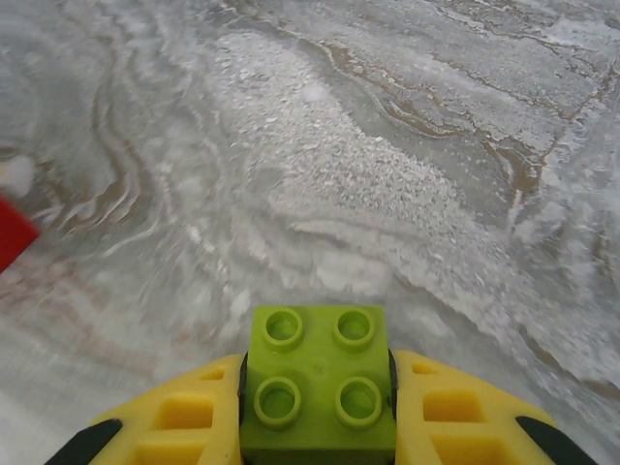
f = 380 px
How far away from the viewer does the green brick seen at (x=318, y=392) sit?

Roughly 7.7 cm.

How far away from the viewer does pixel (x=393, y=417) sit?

Roughly 7.1 cm.

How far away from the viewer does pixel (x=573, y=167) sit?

Roughly 15.5 cm.

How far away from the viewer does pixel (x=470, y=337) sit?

Roughly 11.5 cm.

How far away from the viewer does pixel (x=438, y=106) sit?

Roughly 17.3 cm.

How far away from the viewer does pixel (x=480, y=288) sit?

Roughly 12.4 cm.

